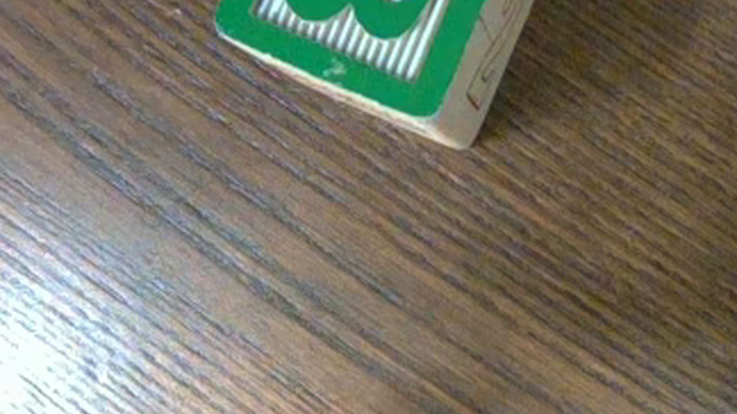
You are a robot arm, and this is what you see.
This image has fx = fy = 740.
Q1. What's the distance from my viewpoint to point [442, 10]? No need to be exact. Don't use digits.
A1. Nine centimetres.

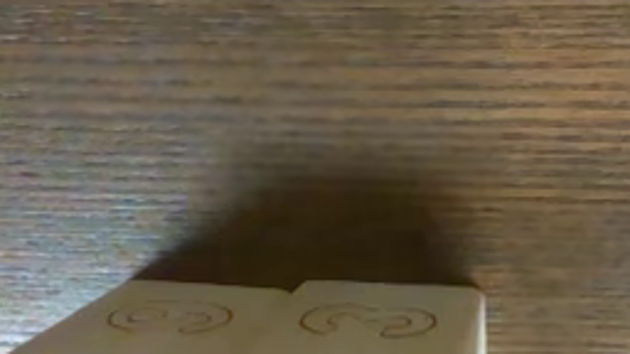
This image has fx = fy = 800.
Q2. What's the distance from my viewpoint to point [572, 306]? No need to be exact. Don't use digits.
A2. Twelve centimetres.

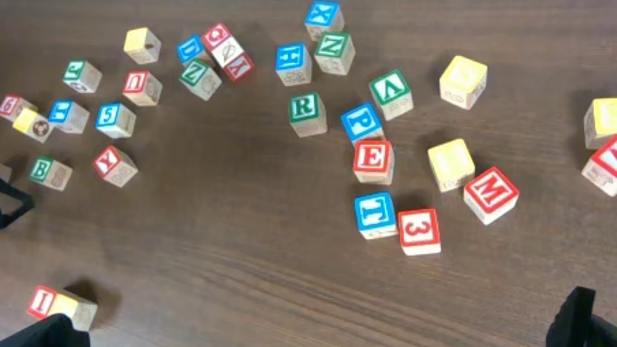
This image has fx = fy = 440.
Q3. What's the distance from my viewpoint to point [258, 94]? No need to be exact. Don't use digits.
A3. Fifty centimetres.

